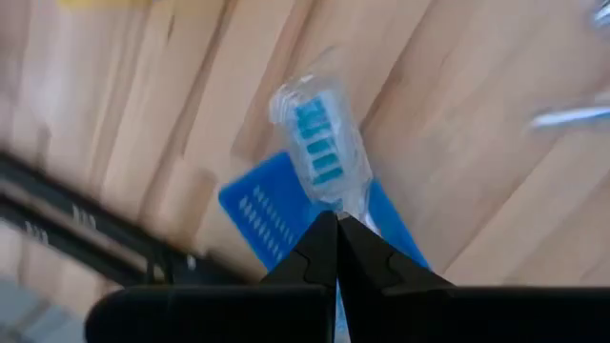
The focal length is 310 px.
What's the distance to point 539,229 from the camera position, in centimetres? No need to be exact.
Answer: Maybe 26 cm.
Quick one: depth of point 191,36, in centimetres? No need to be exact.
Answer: It's about 26 cm away.
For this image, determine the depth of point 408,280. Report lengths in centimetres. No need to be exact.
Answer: Roughly 6 cm.
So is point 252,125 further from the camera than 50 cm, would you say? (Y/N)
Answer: N.
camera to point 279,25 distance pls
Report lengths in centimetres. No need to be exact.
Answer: Somewhere near 25 cm.
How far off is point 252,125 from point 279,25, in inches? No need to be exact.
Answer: I get 3 in.
